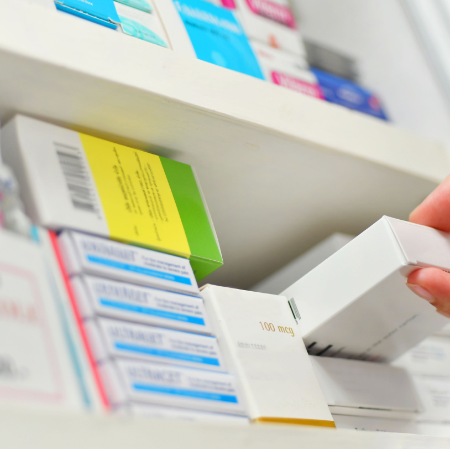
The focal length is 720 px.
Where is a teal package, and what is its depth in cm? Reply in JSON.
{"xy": [140, 31], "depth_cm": 66.3}
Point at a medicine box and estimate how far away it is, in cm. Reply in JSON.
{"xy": [171, 386], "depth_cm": 51.0}
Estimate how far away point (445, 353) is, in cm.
83.1
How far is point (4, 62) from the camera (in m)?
0.546
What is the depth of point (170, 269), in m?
0.588
